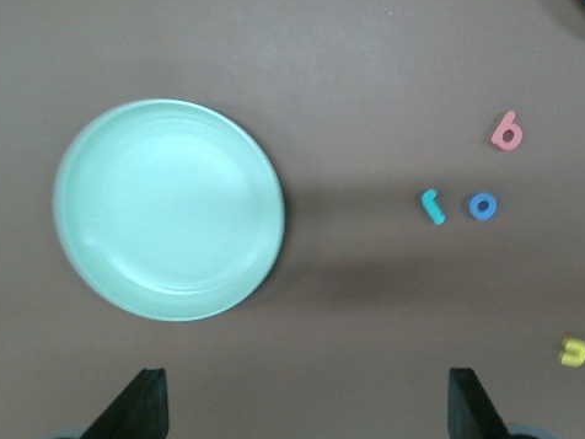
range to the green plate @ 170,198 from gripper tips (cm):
31
